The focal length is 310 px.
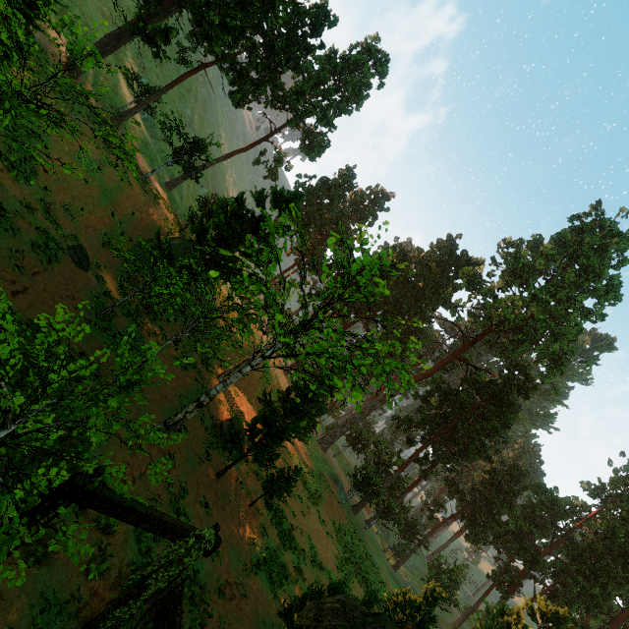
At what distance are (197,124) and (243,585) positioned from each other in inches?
2606

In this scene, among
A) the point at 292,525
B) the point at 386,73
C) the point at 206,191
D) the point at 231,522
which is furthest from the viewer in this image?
the point at 206,191

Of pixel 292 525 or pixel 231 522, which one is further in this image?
pixel 292 525

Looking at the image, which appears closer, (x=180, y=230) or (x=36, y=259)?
(x=36, y=259)

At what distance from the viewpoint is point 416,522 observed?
152ft

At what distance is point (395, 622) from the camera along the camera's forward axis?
9078 mm

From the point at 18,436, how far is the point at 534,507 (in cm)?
6018

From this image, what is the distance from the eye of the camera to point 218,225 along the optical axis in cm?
2359

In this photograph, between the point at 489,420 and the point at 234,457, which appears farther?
the point at 489,420

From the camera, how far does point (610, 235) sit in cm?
4450

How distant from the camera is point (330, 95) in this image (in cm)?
3572

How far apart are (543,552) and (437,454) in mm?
18551

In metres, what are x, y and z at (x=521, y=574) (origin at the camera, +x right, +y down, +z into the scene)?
(27.26, 34.25, 41.44)

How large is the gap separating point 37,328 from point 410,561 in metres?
67.5

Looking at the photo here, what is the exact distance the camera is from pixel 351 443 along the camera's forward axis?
2056 inches

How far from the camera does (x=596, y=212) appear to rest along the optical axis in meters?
44.4

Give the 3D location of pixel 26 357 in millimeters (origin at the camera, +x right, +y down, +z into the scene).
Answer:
(-9659, 1432, 10531)

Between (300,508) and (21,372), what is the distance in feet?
73.1

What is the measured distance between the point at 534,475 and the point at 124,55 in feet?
328

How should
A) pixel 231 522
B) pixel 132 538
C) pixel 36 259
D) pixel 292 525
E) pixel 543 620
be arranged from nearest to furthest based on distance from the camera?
pixel 132 538 < pixel 36 259 < pixel 231 522 < pixel 292 525 < pixel 543 620

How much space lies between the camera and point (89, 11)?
1385 inches

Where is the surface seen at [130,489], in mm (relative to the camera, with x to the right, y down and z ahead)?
(-6432, 6123, 10977)

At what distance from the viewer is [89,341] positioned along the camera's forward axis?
47.5 ft
